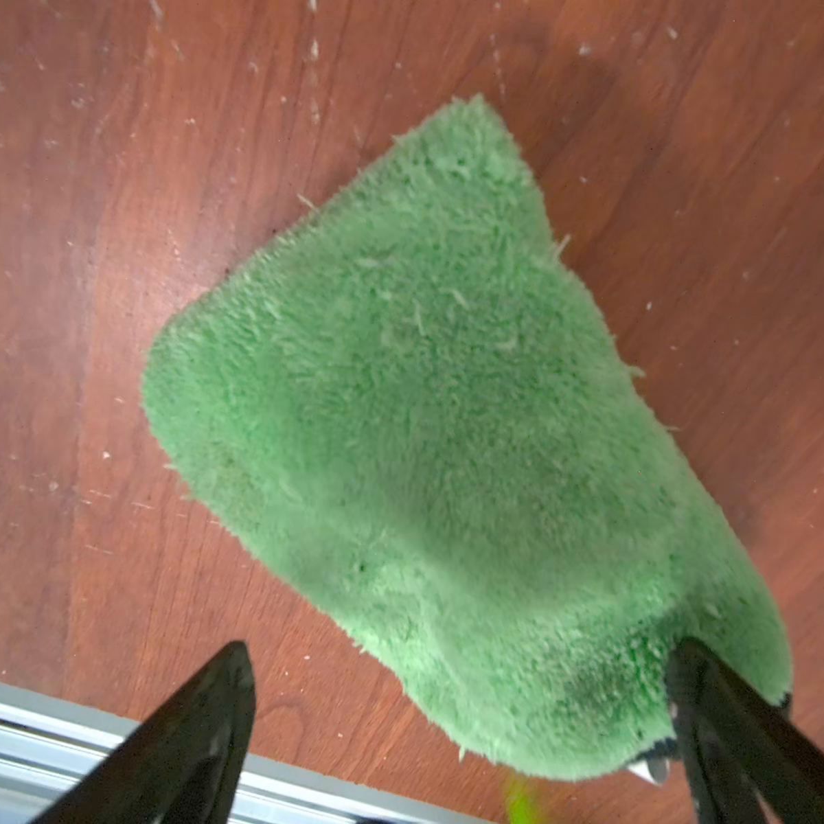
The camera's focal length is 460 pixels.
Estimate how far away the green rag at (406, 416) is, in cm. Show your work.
Actual size ~ 12.4 cm
Edges: (298, 224), (607, 771)
Size in pixels = sqrt((607 - 298)**2 + (771 - 224)**2) = 628 px
Depth = focal length * actual size / size in pixels = 460 * 12.4 / 628 = 9.1 cm
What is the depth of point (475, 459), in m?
0.090
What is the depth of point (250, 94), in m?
0.101
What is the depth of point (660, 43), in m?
0.096
